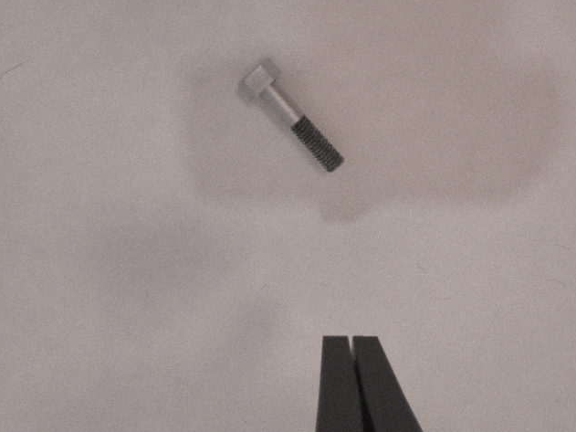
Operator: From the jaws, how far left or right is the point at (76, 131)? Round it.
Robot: Left 11 centimeters
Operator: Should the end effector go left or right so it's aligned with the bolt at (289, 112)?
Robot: Left
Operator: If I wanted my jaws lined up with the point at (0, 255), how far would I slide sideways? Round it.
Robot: Left 16 centimeters
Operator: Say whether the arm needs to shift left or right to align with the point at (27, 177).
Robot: Left
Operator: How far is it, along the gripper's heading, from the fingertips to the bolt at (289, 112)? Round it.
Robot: About 9 centimeters
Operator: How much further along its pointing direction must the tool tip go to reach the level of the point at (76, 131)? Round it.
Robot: About 10 centimeters
